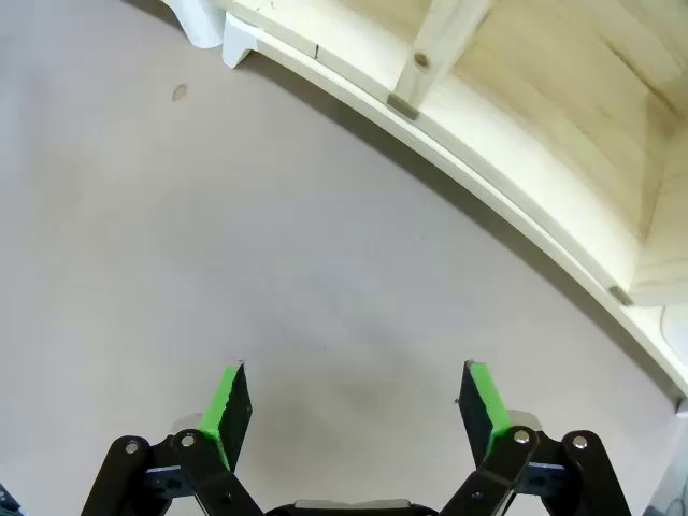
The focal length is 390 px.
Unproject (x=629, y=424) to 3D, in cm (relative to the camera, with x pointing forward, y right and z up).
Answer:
(26.9, 26.3, -14.6)

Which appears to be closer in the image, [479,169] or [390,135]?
[479,169]

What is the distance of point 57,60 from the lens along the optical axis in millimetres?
254

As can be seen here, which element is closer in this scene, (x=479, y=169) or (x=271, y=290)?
(x=479, y=169)

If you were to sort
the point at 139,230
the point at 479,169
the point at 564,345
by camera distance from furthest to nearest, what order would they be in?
the point at 564,345, the point at 139,230, the point at 479,169

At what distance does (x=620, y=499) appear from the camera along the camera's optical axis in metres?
0.063

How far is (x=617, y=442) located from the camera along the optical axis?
0.870ft

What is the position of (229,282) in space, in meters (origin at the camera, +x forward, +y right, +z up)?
(0.247, -0.075, -0.011)

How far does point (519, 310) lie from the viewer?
0.270 meters

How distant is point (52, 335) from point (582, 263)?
0.373 metres

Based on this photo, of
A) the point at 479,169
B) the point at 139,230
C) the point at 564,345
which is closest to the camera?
the point at 479,169

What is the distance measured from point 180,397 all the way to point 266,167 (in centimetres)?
16.7

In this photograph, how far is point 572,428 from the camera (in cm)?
26.1

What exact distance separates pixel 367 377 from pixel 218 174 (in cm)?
17.1

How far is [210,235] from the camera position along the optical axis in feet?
0.820

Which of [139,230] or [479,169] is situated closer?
[479,169]

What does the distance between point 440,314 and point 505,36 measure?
207mm

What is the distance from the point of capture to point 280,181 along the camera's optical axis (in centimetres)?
26.2

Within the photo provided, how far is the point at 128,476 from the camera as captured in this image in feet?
0.252

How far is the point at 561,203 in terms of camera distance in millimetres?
214

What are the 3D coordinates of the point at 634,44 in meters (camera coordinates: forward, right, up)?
(0.211, 0.232, 0.177)

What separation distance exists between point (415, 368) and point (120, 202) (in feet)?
0.779

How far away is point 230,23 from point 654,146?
336 mm
